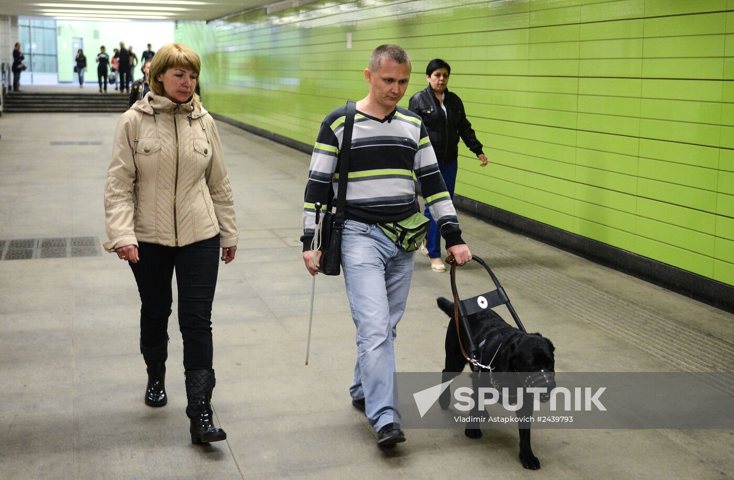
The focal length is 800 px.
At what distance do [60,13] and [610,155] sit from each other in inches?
932

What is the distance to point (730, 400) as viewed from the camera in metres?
4.18

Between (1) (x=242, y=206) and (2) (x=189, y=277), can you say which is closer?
(2) (x=189, y=277)

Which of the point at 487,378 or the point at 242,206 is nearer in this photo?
the point at 487,378

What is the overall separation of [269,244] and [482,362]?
16.0 feet

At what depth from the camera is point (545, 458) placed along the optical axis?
345 centimetres

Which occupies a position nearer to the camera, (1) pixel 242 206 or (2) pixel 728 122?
(2) pixel 728 122

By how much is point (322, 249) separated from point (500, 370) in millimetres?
925

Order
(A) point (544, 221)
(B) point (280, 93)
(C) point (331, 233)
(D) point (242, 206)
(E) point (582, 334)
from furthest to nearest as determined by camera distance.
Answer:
(B) point (280, 93)
(D) point (242, 206)
(A) point (544, 221)
(E) point (582, 334)
(C) point (331, 233)

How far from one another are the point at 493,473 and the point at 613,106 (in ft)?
15.7

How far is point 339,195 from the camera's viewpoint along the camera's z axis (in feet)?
11.3

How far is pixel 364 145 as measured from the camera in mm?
3428

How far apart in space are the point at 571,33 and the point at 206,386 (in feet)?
18.8

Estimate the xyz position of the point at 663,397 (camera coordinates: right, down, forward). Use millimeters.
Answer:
(1565, 832, 4207)

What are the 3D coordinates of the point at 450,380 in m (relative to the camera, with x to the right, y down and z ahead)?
(0.40, 0.68, 3.83)

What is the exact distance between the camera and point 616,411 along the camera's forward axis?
4004mm

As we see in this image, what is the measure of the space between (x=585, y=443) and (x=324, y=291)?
300 centimetres

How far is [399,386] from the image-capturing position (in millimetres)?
4281

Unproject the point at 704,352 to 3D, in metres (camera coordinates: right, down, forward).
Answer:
(2.09, 0.70, 4.94)

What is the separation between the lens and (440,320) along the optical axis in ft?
18.0

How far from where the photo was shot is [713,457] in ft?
11.5

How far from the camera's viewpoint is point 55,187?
36.9ft

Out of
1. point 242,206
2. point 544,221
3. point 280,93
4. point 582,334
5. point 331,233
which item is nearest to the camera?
point 331,233
